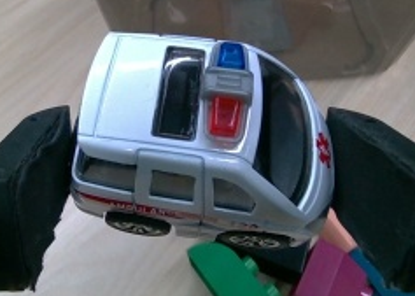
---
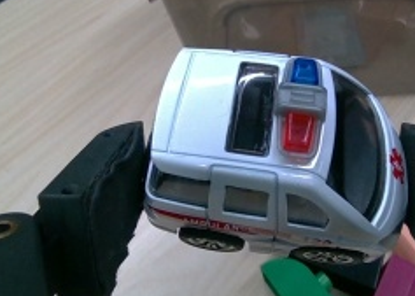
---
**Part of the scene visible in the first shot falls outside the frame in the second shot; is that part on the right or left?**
Right

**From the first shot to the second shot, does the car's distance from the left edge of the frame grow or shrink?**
Grow

